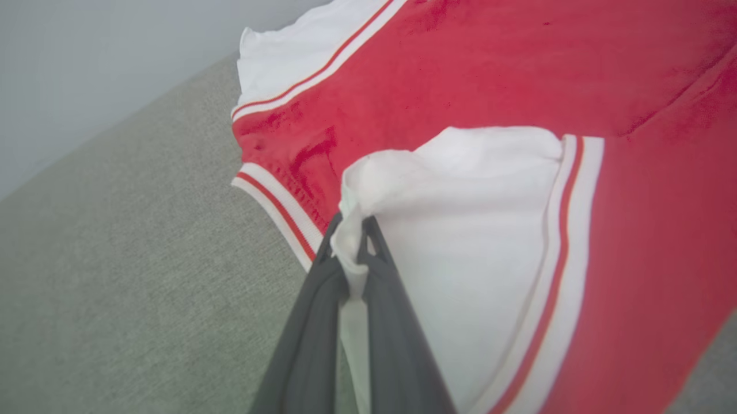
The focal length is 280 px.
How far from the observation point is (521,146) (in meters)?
0.143

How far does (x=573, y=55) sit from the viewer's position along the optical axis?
0.176 meters

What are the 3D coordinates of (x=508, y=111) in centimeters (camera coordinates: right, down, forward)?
(8.2, -5.1, 16.4)

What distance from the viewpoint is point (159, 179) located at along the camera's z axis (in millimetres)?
194

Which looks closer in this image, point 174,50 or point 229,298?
point 229,298

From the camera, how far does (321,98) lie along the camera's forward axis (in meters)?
0.191

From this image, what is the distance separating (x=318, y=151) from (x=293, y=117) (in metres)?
0.039

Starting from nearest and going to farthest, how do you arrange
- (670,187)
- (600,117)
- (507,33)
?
1. (670,187)
2. (600,117)
3. (507,33)

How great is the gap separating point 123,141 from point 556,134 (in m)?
0.324

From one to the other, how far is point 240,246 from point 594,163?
0.618 feet

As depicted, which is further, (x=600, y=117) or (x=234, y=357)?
(x=600, y=117)

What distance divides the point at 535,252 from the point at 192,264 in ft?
0.576

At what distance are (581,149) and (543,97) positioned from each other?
43mm

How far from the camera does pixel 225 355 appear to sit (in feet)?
0.424

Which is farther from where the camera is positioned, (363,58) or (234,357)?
(363,58)

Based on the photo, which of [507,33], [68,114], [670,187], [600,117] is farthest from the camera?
[68,114]

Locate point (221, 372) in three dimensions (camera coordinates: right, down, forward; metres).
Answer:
(-0.067, 0.080, 0.126)

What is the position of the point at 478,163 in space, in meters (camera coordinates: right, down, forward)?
(0.056, -0.018, 0.143)

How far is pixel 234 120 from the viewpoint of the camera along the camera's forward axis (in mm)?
196

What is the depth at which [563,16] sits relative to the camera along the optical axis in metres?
0.195

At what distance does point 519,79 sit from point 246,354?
0.711 ft

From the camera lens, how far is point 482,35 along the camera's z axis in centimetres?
19.8

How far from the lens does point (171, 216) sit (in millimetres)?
174
